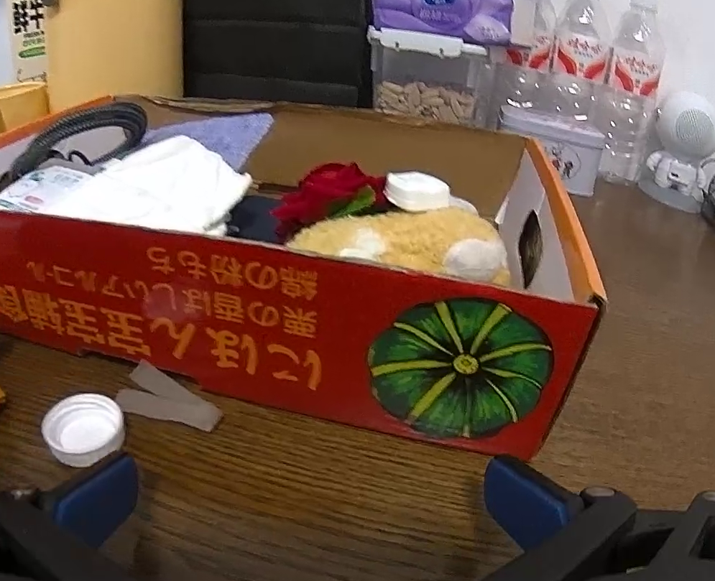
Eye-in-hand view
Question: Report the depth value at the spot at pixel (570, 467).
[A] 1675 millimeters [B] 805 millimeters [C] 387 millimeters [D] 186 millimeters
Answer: D

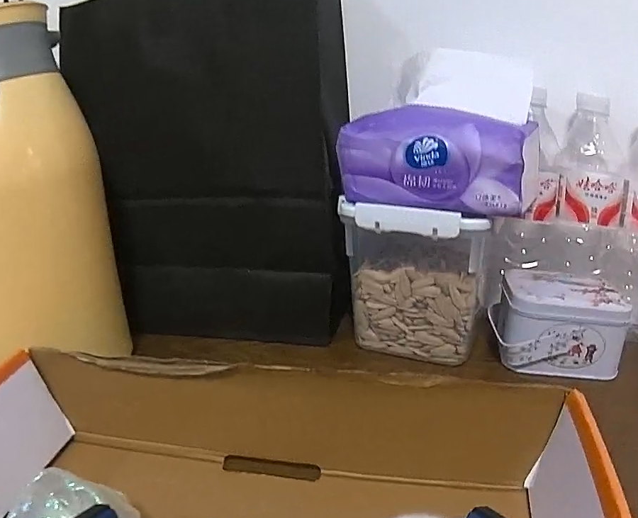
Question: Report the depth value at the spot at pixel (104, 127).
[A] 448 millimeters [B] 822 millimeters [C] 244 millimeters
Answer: A

